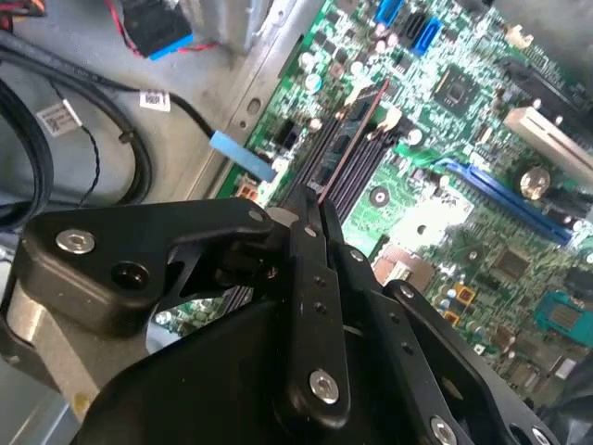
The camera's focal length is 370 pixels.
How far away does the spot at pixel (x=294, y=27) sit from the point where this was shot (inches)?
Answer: It's about 8 inches away.
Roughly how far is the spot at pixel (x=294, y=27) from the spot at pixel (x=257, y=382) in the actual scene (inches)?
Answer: Roughly 7 inches in a straight line.
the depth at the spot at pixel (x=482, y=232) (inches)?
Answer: About 9 inches from the camera.
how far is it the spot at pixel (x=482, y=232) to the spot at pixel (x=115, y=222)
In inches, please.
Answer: The distance is about 8 inches.
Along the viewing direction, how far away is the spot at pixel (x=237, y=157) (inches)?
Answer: 7 inches from the camera.
